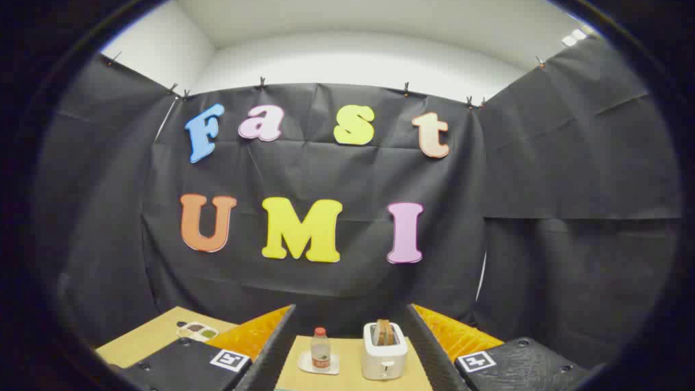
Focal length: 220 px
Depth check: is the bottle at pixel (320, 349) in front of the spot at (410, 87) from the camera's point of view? Yep
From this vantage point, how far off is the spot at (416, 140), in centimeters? 105.3
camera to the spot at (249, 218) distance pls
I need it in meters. 0.950
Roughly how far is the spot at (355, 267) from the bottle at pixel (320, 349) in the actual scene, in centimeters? 48.3
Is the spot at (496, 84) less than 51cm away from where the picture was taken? Nope
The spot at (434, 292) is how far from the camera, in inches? 35.1
